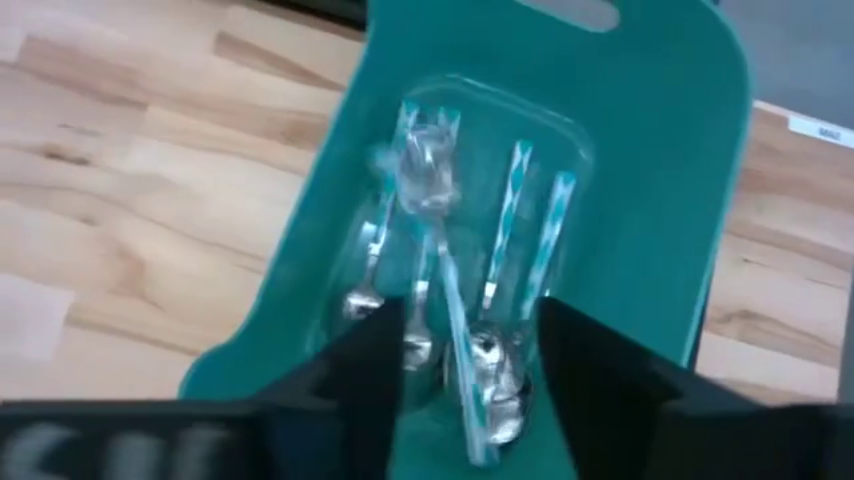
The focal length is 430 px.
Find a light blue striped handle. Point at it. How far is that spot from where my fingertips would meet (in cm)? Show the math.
Where the fingertips would meet: pixel (475, 317), depth ≈ 10.9 cm
Light blue striped handle: pixel (565, 182), depth ≈ 30.3 cm
Ahead = object depth - fingertip depth = 30.3 - 10.9 = 19.4 cm
Right of the fingertips ≈ 8.2 cm
Down from the fingertips ≈ -6.2 cm
Distance = √(ahead² + right² + down²) = √(19.4² + 8.2² + (-6.2)²) = 22.0 cm
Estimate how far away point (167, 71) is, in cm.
29.5
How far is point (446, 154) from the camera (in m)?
0.295
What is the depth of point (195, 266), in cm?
28.0
